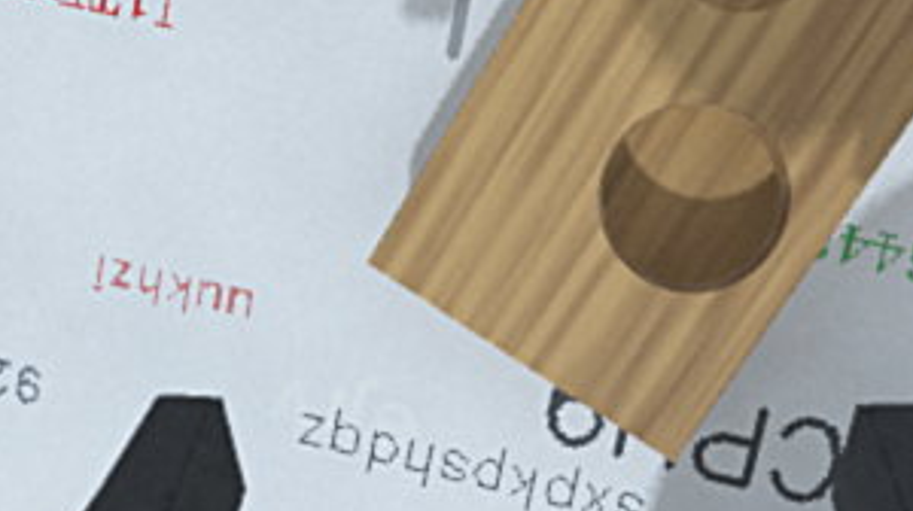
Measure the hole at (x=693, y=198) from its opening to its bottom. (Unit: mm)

20 mm

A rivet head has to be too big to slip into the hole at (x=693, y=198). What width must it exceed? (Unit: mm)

35 mm

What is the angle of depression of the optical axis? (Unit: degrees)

78 degrees

